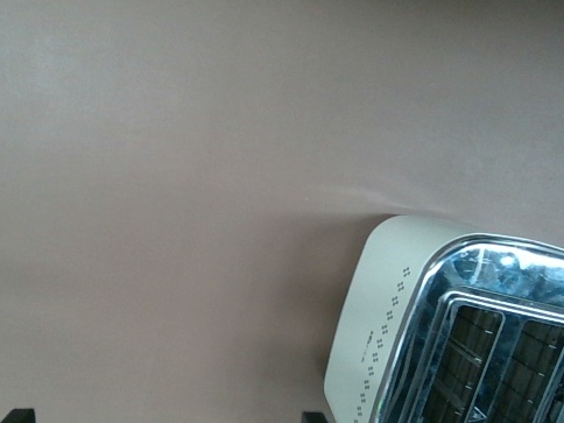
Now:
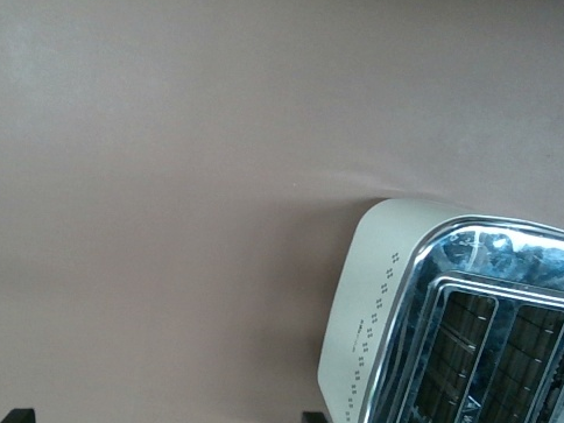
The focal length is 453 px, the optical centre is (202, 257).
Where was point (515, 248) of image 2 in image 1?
[522, 266]
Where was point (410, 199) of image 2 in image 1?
[418, 216]
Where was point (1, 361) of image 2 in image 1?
[13, 363]
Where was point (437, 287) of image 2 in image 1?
[447, 301]
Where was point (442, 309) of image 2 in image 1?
[451, 322]
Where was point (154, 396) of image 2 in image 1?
[162, 401]
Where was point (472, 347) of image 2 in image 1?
[478, 360]
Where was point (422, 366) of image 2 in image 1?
[431, 377]
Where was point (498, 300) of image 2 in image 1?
[504, 315]
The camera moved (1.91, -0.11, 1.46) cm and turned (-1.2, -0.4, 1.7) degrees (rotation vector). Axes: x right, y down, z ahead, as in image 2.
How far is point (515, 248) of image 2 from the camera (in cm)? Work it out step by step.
Same point in image 1: (522, 266)
Lens distortion: small
Corrected for the turn = (522, 266) rotated by (1.2, 0.4, -1.7) degrees = (527, 247)
Shift in x = 527 − 515 = 12 px
Pixels from centre = 527 − 202 = 325 px
Depth = (focal length × move right − pixels from centre × move ahead) / shift = (453 × 1.91 − 325 × 1.46) / 12 = (865.23 − 474.5) / 12 = 390.73 / 12 = 32.6 cm
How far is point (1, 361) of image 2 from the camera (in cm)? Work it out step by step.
Same point in image 1: (13, 363)
Lens distortion: small
Corrected for the turn = (13, 363) rotated by (1.2, 0.4, -1.7) degrees = (21, 358)
Shift in x = 21 − 1 = 20 px
Pixels from centre = 21 − 202 = -181 px
Depth = (focal length × move right − pixels from centre × move ahead) / shift = (453 × 1.91 − (-181) × 1.46) / 20 = (865.23 − (-264.26)) / 20 = 1129.49 / 20 = 56.5 cm
